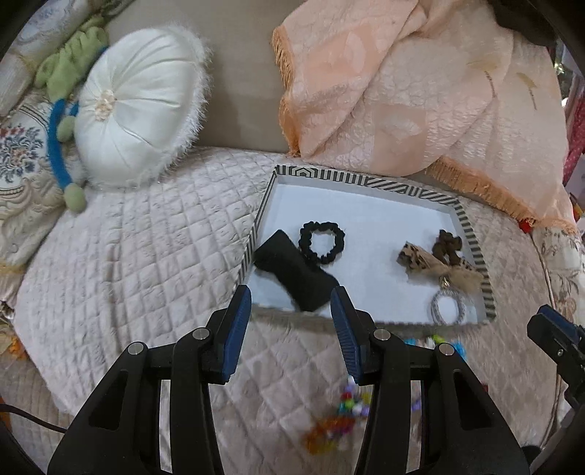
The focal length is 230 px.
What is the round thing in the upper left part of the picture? A white round cushion
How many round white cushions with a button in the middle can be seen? Just one
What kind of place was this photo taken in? It looks like a bed or couch with a patterned, quilted cover.
Pick the farther one: the tray at [351, 179] or the surface at [342, 315]. tray at [351, 179]
